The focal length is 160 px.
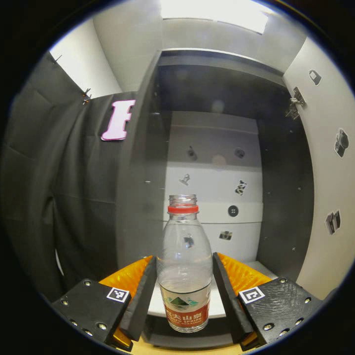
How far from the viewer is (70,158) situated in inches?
31.22

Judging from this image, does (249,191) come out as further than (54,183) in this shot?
No

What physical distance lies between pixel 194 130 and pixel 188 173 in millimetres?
185

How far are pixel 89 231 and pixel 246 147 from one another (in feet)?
2.742

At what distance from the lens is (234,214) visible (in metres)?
0.469

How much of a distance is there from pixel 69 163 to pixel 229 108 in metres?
0.912

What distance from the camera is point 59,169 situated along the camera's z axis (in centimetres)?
77.3

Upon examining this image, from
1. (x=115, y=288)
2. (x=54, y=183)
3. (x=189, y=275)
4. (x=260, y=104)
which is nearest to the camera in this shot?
(x=115, y=288)

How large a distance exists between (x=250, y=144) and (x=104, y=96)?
1.112 m

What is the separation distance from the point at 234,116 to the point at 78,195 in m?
0.861

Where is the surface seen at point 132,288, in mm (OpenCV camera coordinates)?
(-35, 91, 83)

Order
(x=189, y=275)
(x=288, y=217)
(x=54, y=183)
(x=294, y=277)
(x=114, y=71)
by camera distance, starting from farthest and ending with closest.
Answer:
(x=114, y=71) > (x=54, y=183) > (x=288, y=217) > (x=294, y=277) > (x=189, y=275)

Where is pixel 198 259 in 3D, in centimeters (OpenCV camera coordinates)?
(1.7, 7.7, 11.3)

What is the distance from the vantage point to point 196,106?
0.495 metres

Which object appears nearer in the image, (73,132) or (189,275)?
(189,275)

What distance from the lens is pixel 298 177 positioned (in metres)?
0.284

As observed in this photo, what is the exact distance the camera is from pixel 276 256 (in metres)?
0.308

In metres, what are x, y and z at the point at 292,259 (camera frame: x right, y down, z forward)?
(0.260, 0.212, 0.234)

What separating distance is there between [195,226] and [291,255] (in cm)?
31.5

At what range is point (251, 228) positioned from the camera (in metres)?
0.457

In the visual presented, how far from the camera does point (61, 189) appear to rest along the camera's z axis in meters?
0.729

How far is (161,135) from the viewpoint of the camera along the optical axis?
391 mm

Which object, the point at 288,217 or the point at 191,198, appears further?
the point at 288,217
